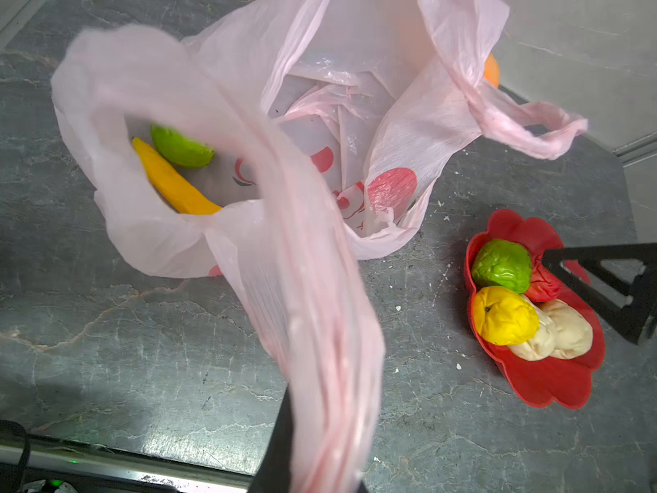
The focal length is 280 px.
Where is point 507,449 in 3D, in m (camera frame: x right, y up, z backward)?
(0.234, -0.250, -0.397)

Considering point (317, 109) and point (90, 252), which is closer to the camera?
point (90, 252)

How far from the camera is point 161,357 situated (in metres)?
0.27

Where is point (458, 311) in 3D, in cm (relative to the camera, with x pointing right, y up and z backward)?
(18.6, -8.7, -42.1)

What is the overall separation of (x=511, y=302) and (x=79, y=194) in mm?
499

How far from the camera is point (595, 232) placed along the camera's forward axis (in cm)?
60.2

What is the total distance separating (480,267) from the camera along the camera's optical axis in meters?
0.41

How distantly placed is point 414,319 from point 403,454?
0.481ft

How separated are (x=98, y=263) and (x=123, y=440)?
0.16 meters

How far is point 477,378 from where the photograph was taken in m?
0.41

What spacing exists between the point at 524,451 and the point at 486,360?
0.11 metres

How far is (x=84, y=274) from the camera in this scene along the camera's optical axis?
25.7cm

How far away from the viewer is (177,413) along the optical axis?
0.860ft

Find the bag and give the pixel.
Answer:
(404, 127)

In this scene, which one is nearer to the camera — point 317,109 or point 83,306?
point 83,306

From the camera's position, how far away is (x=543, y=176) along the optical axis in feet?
1.92

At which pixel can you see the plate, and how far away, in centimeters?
[545,384], 39.8 centimeters

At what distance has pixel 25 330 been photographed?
0.23 meters

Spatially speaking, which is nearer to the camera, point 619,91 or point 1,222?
point 1,222
